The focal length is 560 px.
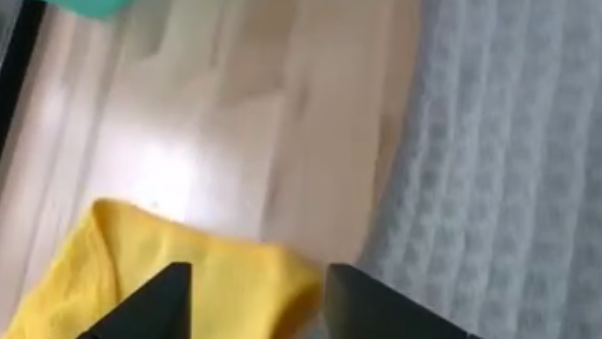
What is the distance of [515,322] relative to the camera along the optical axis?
0.440 feet

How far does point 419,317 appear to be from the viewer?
83mm

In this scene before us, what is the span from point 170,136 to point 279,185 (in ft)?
0.261

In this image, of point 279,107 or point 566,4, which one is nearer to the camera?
point 566,4

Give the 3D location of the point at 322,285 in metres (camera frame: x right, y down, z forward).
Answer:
(0.006, 0.035, 0.169)

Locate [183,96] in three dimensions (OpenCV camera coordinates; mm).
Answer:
(-55, -34, 256)

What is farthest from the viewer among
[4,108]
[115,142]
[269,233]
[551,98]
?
[4,108]

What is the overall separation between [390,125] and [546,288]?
6.5 cm

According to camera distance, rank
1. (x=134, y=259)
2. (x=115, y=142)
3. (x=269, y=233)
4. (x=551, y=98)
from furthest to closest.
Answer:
(x=115, y=142), (x=134, y=259), (x=269, y=233), (x=551, y=98)

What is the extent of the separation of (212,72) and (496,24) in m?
0.125

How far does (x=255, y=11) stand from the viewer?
9.56 inches

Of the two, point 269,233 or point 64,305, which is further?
point 64,305

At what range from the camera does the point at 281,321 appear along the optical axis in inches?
6.37

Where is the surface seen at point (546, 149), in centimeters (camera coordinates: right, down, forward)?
(5.9, -0.5, 14.5)

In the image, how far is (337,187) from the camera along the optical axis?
18.0 centimetres

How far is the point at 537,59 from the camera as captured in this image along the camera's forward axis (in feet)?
0.507

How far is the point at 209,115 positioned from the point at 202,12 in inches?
2.49

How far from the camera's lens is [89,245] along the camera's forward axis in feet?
0.811

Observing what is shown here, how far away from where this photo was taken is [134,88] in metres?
0.290

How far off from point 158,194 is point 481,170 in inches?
5.61

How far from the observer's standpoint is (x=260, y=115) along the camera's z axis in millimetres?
217

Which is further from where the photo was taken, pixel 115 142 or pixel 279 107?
pixel 115 142
